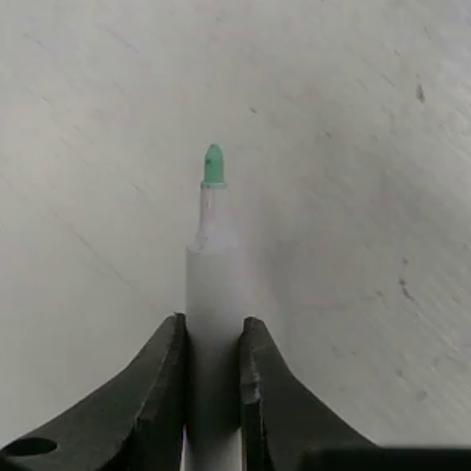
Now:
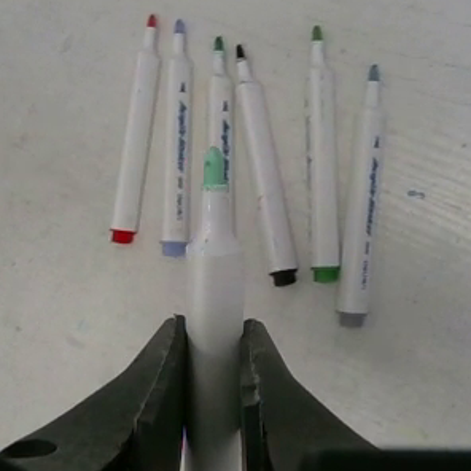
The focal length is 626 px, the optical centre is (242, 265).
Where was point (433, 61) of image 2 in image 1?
out of view
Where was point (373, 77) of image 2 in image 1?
out of view
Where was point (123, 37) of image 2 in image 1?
out of view
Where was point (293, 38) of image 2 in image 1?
out of view
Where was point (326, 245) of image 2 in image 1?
out of view
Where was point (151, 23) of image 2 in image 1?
out of view
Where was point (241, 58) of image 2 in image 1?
out of view
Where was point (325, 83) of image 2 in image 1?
out of view
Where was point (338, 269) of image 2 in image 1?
out of view
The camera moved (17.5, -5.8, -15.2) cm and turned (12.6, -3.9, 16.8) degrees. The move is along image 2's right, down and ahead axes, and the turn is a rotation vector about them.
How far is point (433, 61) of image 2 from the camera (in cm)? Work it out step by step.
Match in image 1: out of view, so can't triangulate
Depth by eye ≈ 26.2 cm
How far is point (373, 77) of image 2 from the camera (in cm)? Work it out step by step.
Match in image 1: out of view, so can't triangulate
Depth by eye ≈ 26.6 cm
